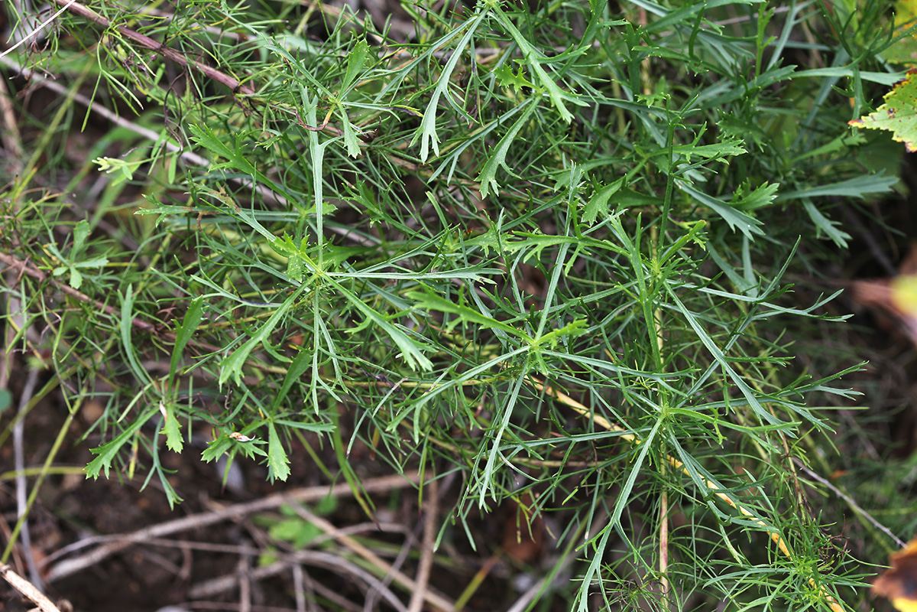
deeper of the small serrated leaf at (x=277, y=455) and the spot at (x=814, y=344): The spot at (x=814, y=344)
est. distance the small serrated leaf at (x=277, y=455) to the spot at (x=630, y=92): 24.3 centimeters
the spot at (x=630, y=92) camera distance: 40.2 centimeters
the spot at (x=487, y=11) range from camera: 35.9 centimeters
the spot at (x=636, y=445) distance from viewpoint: 38.2 centimeters
